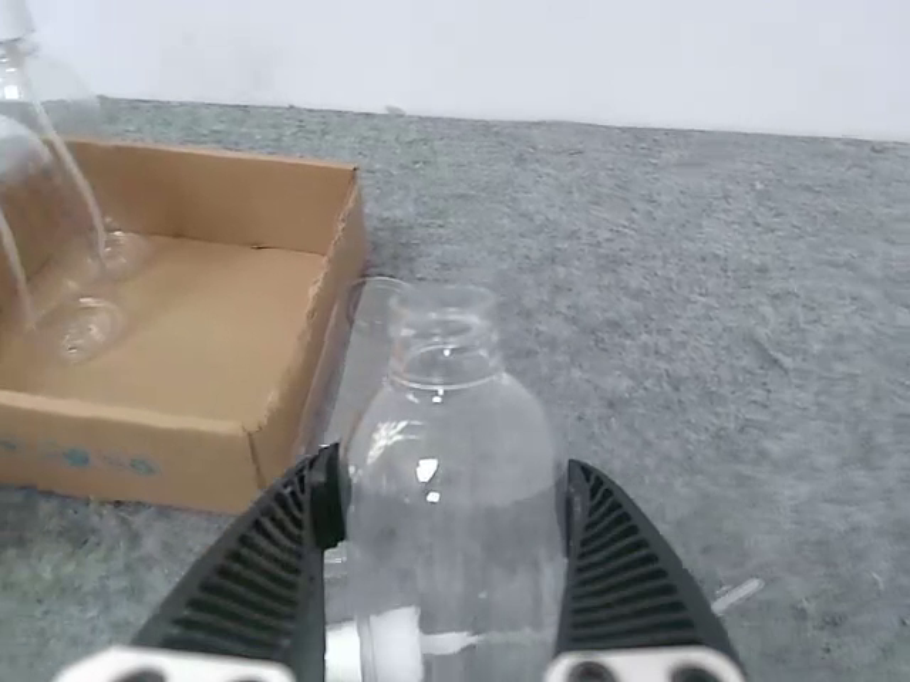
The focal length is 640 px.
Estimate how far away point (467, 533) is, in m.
0.12
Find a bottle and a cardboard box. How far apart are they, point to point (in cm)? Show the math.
Bottle: at (457, 547), depth ≈ 12.1 cm
Cardboard box: at (213, 333), depth ≈ 29.2 cm
Offset across the image ≈ 12.1 cm
Depth offset = 29.2 − 12.1 = 17.1 cm
Straight-line distance = √(offset across the image² + depth offset²) = √(12.1² + 17.1²) = 20.9 cm
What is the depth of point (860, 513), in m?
0.25
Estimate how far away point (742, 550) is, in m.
0.24
